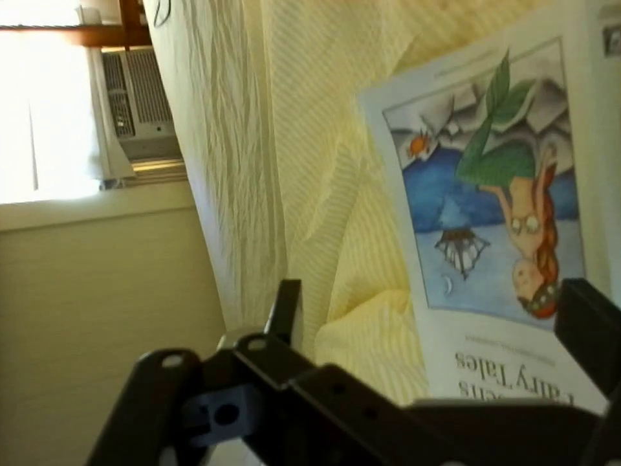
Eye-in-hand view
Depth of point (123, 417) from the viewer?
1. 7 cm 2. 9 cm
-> 2
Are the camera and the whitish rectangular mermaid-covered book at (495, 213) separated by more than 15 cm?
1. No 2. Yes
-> 2
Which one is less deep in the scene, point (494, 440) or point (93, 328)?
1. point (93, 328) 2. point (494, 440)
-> 2
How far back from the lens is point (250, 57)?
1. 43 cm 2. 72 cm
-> 2
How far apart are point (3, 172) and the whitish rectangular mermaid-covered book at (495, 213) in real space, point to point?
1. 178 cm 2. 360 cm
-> 1
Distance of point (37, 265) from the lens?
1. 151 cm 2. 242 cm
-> 1
